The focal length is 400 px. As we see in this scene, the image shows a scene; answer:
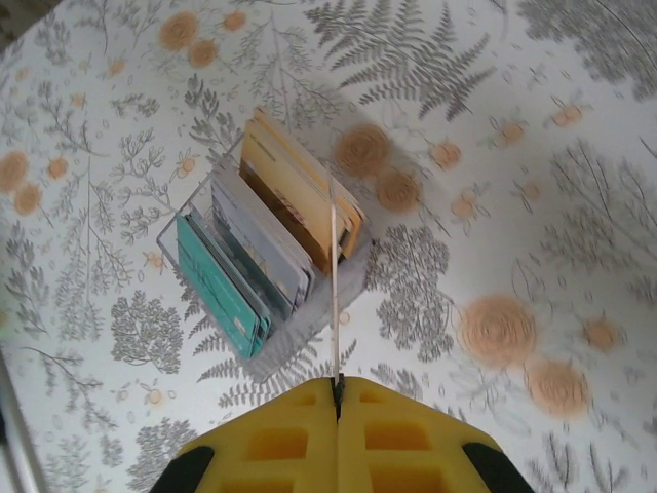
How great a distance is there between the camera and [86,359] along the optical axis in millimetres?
296

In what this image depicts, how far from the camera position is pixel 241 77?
0.325 m

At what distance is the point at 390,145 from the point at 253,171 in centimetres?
9.9

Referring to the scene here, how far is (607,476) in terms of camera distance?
0.664 ft

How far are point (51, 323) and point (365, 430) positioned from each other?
13.22 inches

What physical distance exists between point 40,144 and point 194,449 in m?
0.412

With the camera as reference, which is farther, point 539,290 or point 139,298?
point 139,298

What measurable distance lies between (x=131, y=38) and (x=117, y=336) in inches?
10.73

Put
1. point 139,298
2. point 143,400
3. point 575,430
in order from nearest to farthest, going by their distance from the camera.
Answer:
point 575,430, point 143,400, point 139,298

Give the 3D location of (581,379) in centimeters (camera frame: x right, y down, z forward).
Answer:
(13.6, 7.2, 21.5)

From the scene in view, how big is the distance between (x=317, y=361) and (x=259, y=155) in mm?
131

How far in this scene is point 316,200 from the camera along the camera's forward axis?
0.203 metres

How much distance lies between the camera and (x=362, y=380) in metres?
0.087

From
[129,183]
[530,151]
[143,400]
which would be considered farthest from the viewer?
[129,183]

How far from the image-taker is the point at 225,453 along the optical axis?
6.1 cm

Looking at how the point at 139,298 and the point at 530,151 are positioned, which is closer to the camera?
the point at 530,151

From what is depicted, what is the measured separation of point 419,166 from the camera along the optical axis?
10.56 inches

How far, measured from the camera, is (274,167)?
218 millimetres

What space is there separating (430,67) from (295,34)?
0.379 feet

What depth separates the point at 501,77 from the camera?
26.9 centimetres

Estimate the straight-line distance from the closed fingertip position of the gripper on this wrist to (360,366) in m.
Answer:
0.158

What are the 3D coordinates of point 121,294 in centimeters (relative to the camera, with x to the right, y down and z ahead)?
(-16.0, 3.7, 30.3)

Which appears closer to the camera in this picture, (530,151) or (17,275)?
(530,151)

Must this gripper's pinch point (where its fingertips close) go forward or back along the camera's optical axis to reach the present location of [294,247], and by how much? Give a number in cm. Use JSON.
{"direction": "forward", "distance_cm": 11.3}

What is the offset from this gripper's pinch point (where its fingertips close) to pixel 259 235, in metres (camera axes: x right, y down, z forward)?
(-0.040, -0.041, 0.125)

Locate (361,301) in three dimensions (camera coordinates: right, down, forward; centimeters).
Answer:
(1.9, 3.5, 25.6)

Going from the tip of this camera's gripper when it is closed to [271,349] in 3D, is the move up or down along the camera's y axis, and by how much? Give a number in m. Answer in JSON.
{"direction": "down", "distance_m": 0.027}
